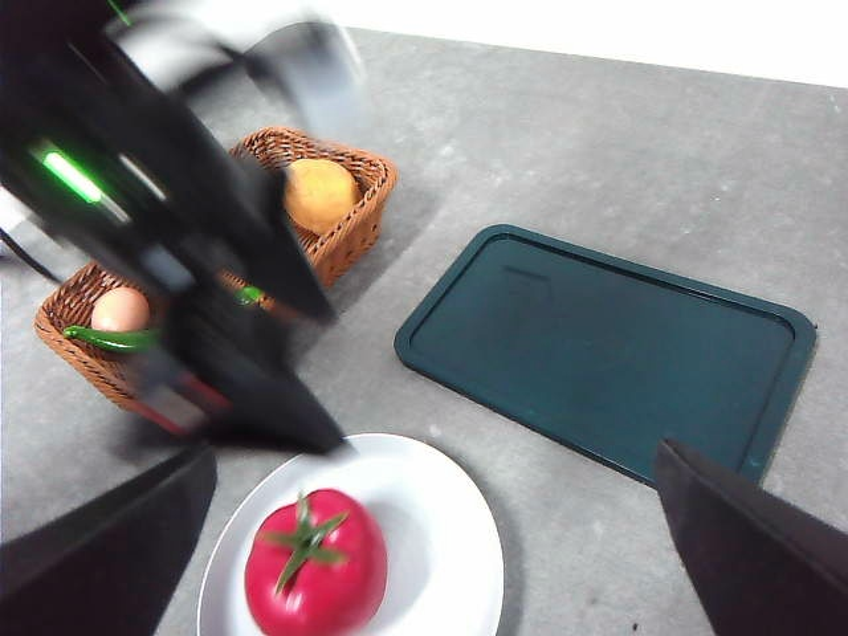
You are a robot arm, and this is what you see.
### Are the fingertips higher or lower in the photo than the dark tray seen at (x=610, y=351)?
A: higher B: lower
B

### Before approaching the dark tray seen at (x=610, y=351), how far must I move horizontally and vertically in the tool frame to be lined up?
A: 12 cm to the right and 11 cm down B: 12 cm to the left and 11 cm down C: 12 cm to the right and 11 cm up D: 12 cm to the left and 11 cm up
A

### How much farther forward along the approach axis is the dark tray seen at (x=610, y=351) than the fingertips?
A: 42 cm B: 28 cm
B

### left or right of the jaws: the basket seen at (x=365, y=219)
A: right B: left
B

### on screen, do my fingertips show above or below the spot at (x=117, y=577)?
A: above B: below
A

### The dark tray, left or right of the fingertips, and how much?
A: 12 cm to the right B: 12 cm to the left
A

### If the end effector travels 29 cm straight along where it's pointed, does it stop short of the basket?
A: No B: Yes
B

